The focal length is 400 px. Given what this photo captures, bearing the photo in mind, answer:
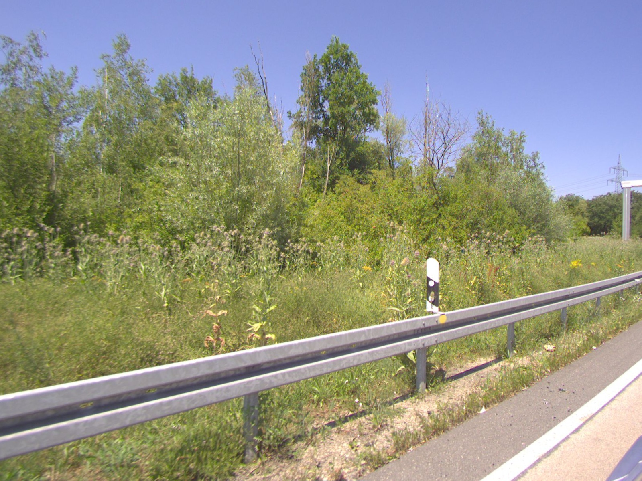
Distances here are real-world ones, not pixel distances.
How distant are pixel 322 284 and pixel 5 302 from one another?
13.5 ft

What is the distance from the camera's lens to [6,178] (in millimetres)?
9803

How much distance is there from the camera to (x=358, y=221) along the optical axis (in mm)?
15974

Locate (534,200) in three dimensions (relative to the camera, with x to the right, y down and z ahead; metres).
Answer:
(13.55, -2.43, 24.77)

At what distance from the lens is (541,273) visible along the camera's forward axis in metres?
10.3

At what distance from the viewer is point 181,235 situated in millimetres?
10797

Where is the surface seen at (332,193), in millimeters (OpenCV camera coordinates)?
(619, -2295, 20109)

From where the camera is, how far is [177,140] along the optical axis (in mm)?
11295

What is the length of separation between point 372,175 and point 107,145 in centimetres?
1121

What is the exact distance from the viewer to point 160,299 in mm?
5752

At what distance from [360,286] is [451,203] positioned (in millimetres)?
17532

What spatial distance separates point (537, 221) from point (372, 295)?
20.7 meters

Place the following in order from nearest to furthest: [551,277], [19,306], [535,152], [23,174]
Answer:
[19,306], [23,174], [551,277], [535,152]

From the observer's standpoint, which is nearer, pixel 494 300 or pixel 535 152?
pixel 494 300

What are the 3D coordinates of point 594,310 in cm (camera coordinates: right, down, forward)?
(567, 141, 808)

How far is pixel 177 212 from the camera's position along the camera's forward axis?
11072mm

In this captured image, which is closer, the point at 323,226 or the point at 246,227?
the point at 246,227

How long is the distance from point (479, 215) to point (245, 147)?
16.3 m

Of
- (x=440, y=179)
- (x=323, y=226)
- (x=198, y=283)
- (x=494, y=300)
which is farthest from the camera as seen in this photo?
(x=440, y=179)

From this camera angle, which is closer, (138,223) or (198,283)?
(198,283)

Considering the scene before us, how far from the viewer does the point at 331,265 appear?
28.2 feet

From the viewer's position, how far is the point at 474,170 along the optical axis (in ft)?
104

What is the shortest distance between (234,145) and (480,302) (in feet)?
23.4
